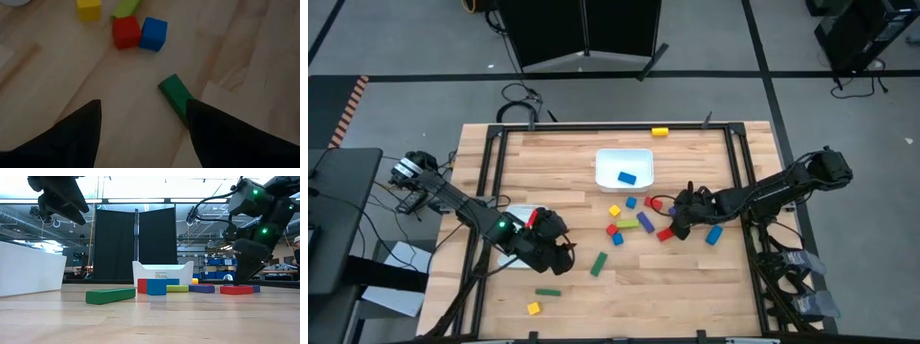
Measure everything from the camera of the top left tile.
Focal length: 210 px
<question>The green bar at (174, 91), left of the hand or right of it?</question>
<answer>Right.</answer>
<question>What's the approach-axis offset to the green bar at (174, 91) from the fingertips? I need it in inches.</question>
<answer>5.2 in.</answer>
